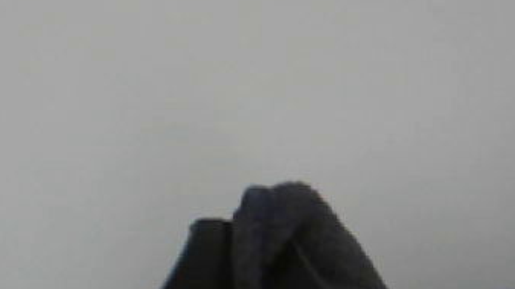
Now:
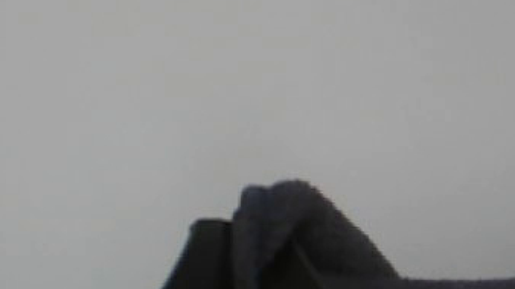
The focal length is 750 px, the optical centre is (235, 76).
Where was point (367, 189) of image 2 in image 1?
[255, 139]
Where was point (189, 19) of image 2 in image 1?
out of view
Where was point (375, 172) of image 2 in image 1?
[264, 123]
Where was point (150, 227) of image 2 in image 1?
[39, 180]
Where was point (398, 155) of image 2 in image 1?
[286, 107]
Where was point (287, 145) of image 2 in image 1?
[180, 97]
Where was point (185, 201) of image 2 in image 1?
[76, 154]
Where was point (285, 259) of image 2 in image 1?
on the gripper
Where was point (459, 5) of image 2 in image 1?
out of view
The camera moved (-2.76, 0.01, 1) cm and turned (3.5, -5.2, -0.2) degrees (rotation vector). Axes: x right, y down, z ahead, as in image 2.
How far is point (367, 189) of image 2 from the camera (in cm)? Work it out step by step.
Match in image 1: (255, 139)
Lens distortion: small
With the camera's turn undone = (255, 139) rotated by (-3.5, 5.2, 0.2) degrees = (324, 186)
Shift in x = 324 - 367 = -43 px
Pixels from centre = 324 - 235 = 89 px
Depth = (focal length × move right - pixels from centre × move ahead) / shift = (750 × (-2.76) - 89 × 1) / (-43) = (-2070 - 89) / (-43) = -2159 / (-43) = 50.2 cm
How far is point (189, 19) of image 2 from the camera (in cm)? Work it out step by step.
Match in image 1: out of view, so can't triangulate
Depth by eye ≈ 65.6 cm
